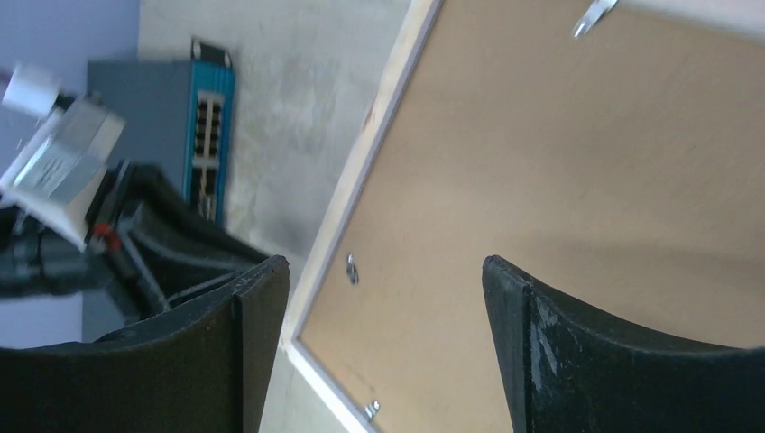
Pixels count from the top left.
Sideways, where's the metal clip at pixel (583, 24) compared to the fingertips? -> 103 mm right, approximately.
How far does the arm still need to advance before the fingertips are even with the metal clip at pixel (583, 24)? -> I'd say 126 mm.
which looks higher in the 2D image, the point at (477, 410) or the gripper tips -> The gripper tips are higher in the 2D image.
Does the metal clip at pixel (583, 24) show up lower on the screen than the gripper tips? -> No.
